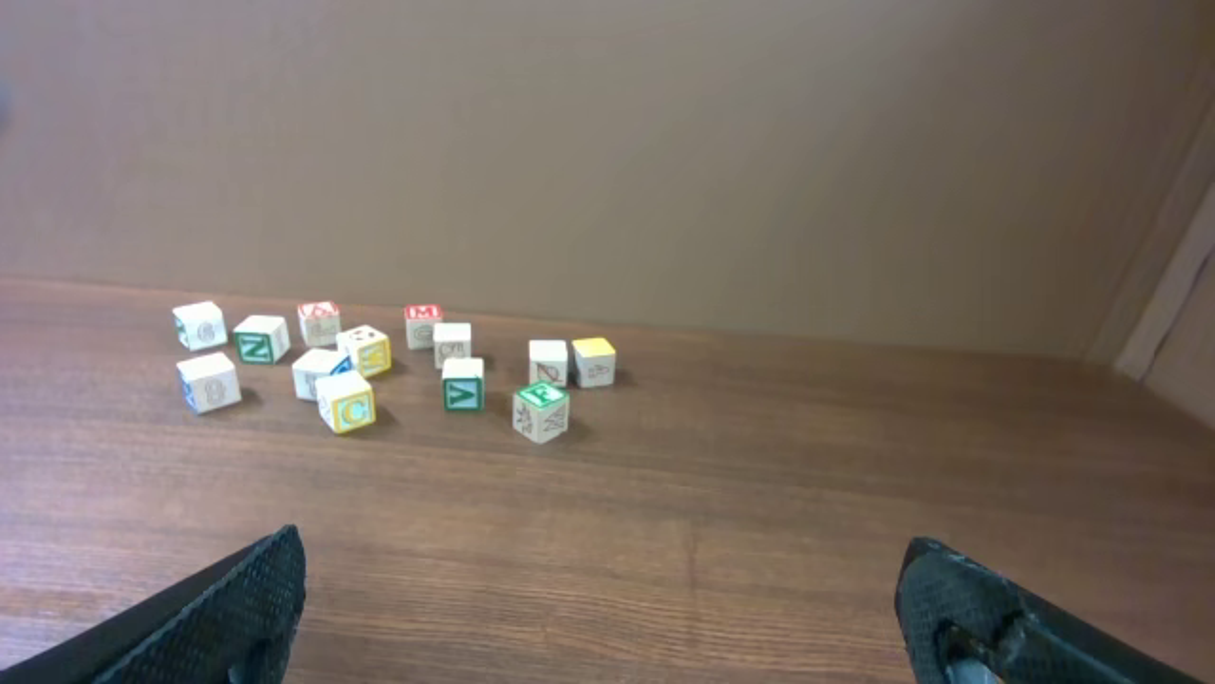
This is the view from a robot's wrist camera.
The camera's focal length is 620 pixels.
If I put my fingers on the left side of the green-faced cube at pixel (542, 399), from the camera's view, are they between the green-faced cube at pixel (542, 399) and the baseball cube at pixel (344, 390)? Yes
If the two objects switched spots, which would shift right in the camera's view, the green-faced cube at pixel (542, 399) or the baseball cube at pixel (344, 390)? The baseball cube
